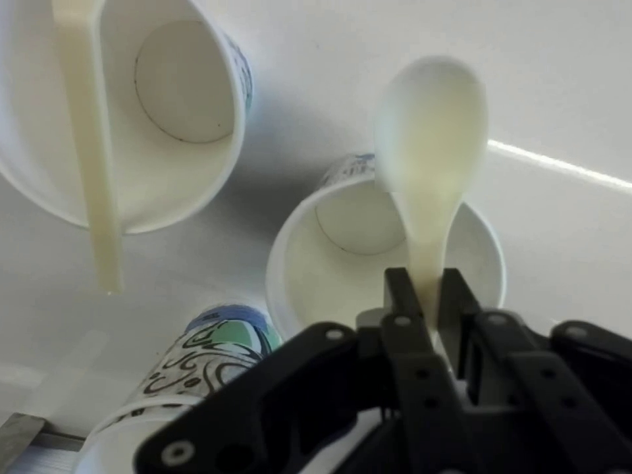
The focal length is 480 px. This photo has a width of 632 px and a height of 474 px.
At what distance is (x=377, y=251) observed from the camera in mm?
286

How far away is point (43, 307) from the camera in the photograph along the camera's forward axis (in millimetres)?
315

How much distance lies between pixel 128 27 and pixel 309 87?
0.317ft

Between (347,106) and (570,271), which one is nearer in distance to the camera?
(347,106)

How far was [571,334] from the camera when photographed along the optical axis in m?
0.12

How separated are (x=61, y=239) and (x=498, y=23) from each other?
27.6 centimetres

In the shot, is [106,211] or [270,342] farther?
[270,342]

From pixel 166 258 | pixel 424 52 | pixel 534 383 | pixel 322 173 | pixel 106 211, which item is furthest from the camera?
pixel 166 258

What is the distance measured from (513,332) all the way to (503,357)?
0.02m

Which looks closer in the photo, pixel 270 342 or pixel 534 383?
pixel 534 383

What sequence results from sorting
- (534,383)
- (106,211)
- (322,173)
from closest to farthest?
(534,383) → (106,211) → (322,173)

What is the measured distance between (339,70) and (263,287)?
0.451 ft

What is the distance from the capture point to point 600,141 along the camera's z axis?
0.869 ft

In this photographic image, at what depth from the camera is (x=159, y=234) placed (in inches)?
11.59

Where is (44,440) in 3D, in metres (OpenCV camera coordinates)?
(-0.187, 0.141, 0.342)

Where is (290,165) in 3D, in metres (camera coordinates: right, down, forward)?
(-0.014, -0.041, 0.277)

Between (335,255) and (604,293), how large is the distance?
0.576 ft

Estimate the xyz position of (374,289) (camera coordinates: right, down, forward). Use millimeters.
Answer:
(32, 28, 256)

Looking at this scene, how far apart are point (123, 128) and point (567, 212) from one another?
0.25 meters

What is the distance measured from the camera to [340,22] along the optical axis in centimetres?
25.0

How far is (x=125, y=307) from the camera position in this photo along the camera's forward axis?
0.31 meters

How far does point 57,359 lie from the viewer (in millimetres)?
328

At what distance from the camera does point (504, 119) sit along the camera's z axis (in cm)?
26.3
